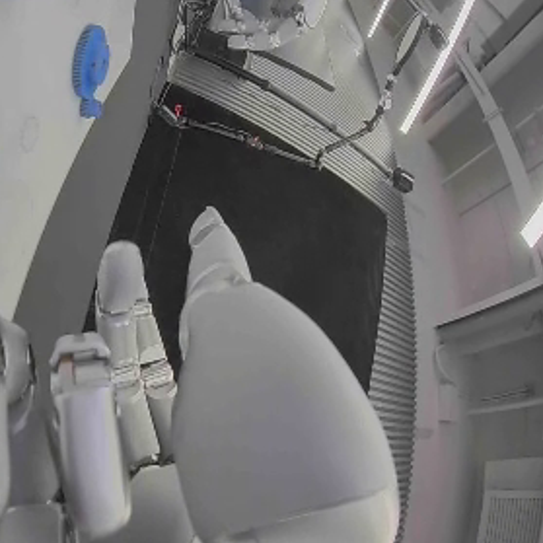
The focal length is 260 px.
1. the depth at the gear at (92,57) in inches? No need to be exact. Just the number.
7
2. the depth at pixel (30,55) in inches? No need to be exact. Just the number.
4
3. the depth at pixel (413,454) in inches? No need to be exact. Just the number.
60
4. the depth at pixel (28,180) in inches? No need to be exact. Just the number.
6
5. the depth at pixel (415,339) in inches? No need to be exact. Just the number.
68
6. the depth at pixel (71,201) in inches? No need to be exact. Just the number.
11
